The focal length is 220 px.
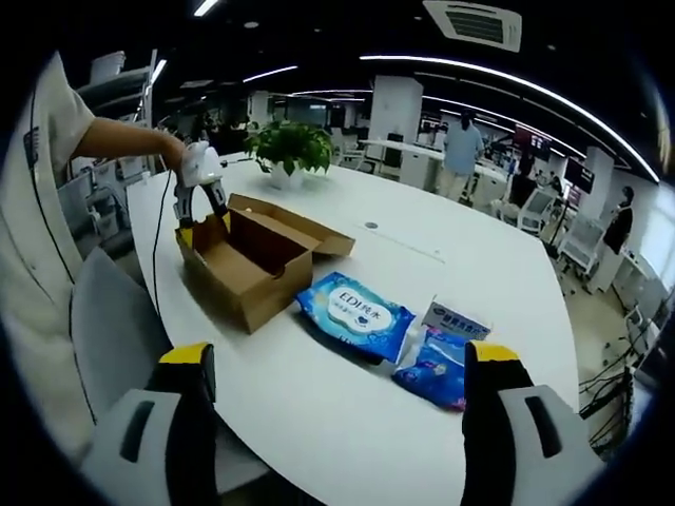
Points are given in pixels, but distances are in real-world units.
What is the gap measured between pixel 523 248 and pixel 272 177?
3.552 feet

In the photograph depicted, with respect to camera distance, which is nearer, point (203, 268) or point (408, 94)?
point (203, 268)

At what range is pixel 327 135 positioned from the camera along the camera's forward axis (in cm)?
82.5

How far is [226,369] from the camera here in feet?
0.853

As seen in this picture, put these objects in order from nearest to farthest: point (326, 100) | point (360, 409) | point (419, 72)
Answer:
point (360, 409) → point (419, 72) → point (326, 100)

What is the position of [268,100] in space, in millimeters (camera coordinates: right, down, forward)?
(-2055, -4352, 5214)

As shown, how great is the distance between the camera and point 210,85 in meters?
4.179

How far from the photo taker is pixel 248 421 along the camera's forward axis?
202mm

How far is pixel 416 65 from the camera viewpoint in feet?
11.331

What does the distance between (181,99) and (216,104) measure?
1.110 metres

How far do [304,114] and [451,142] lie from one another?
4.769 meters

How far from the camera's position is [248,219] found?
463mm

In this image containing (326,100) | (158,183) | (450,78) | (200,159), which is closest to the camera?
(200,159)

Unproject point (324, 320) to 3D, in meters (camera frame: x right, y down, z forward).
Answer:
(-0.022, 0.109, 0.325)

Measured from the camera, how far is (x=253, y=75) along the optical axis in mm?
4340

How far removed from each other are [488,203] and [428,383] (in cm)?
302.8

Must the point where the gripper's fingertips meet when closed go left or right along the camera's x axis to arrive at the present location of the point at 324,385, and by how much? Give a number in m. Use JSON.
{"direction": "left", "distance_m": 0.031}

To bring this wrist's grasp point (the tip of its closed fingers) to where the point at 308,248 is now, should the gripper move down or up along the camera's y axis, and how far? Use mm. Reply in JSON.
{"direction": "up", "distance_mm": 57}

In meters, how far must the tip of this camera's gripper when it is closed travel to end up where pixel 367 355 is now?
0.208

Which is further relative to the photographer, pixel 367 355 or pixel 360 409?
pixel 367 355

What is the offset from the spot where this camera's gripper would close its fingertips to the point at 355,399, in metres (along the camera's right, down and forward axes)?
(0.012, 0.145, 0.121)

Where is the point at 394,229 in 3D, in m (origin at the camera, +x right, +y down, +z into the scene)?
(0.172, -0.062, 0.665)

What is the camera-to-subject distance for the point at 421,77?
13.341ft

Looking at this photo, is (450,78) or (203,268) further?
(450,78)

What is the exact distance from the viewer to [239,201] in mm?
540

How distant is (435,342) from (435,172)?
3.412 meters

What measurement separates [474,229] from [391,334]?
64.8 centimetres
